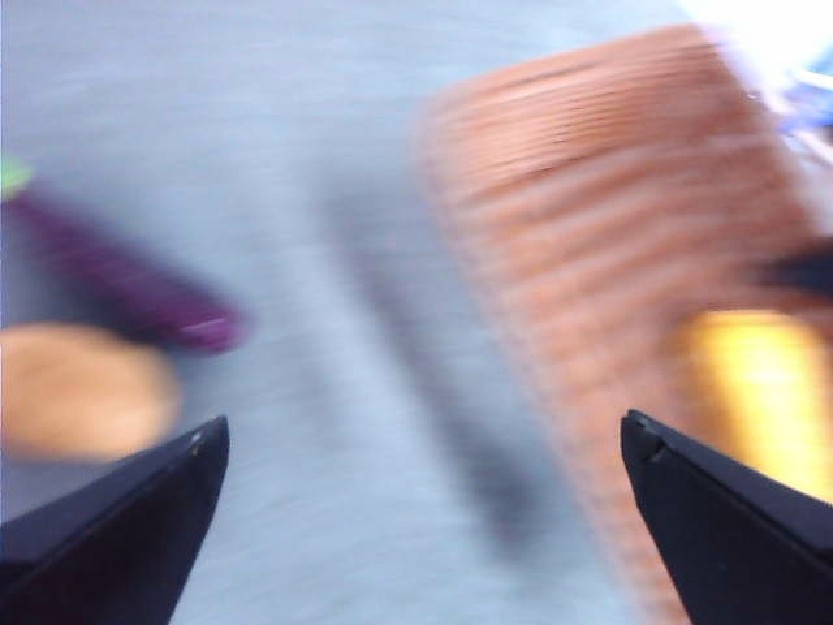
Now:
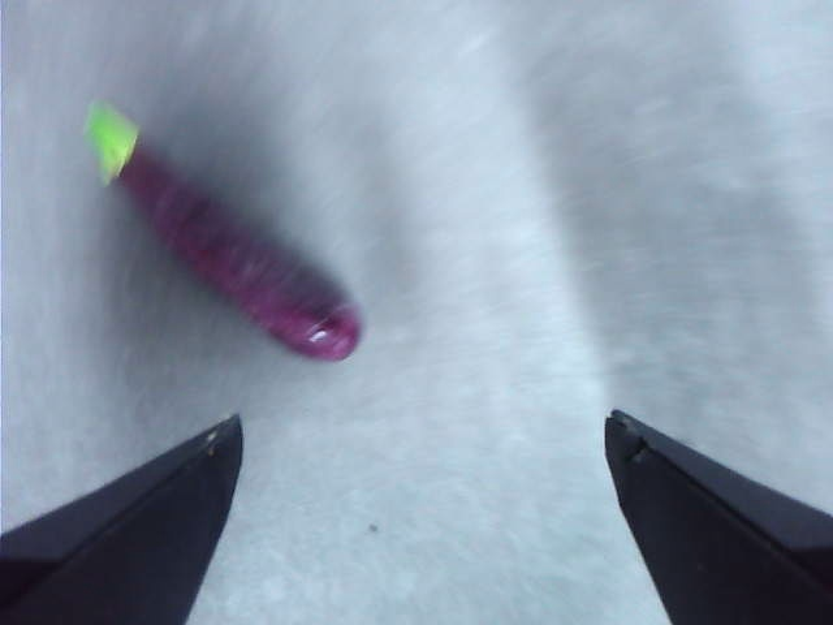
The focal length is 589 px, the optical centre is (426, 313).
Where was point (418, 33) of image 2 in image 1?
[259, 87]
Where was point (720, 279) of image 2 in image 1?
hidden
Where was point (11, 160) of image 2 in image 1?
out of view
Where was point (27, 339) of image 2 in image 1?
out of view
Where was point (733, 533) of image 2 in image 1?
on the gripper
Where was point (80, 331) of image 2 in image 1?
out of view
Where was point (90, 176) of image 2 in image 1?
out of view
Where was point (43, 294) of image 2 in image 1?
out of view
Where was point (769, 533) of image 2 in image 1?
on the gripper
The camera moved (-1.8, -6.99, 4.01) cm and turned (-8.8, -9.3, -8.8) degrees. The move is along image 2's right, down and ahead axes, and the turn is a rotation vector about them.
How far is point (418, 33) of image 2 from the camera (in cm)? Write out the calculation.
Match in image 1: (259, 87)
Lens distortion: small
Corrected for the turn = (259, 87) rotated by (8.8, 9.3, 8.8) degrees = (395, -33)
Shift in y = -33 − 33 = -66 px
Pixels from centre = -33 − 313 = -346 px
Depth = (focal length × move down − pixels from centre × move ahead) ÷ shift = (589 × (-6.99) − (-346) × 4.01) ÷ (-66) = (-4117.11 − (-1387.46)) ÷ (-66) = -2729.65 ÷ (-66) = 41.4 cm
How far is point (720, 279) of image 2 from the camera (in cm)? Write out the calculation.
Match in image 1: hidden, so can't triangulate
Depth ≈ 44.2 cm
